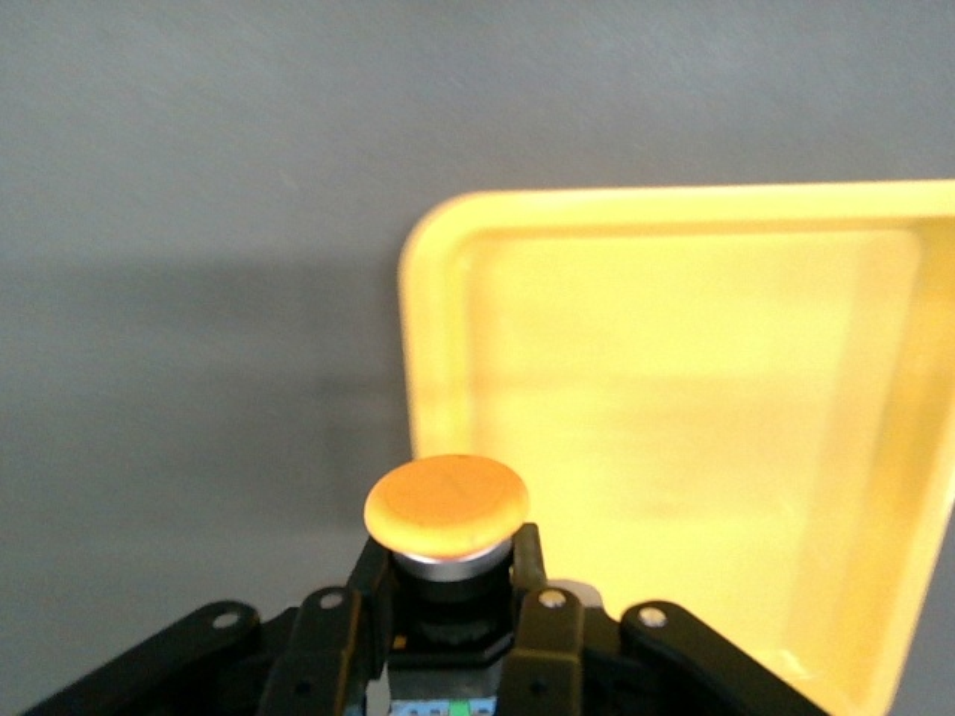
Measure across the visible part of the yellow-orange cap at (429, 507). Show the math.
Real size ~ 3.9 cm
Edge pixels: (364, 507), (527, 507)
Apparent size = 527 - 364 = 163 px
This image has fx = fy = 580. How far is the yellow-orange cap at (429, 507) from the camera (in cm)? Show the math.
Depth = focal length * real size / apparent size = 580 * 3.9 / 163 = 13.9 cm
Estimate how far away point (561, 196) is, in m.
0.229
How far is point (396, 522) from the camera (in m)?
0.129
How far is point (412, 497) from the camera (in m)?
0.137
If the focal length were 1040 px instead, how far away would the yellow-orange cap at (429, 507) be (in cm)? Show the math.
Depth = focal length * real size / apparent size = 1040 * 3.9 / 163 = 24.9 cm
